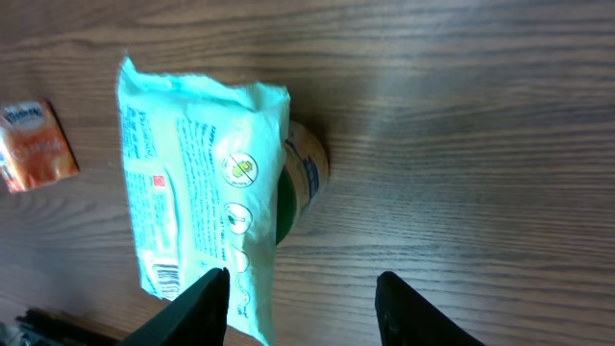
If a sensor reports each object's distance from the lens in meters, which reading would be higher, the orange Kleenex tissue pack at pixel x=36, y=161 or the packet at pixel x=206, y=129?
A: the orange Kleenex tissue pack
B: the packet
A
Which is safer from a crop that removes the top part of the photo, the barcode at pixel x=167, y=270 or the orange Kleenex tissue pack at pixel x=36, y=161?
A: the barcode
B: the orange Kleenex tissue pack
A
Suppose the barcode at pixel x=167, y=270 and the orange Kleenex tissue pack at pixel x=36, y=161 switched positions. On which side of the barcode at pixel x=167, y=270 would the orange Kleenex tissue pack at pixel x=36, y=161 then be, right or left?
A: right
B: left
A
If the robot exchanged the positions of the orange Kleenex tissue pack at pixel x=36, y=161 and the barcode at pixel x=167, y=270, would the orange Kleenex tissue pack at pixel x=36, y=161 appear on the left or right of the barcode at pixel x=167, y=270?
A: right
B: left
A
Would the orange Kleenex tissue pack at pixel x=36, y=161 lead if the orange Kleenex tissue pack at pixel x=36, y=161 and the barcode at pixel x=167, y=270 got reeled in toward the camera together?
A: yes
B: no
B
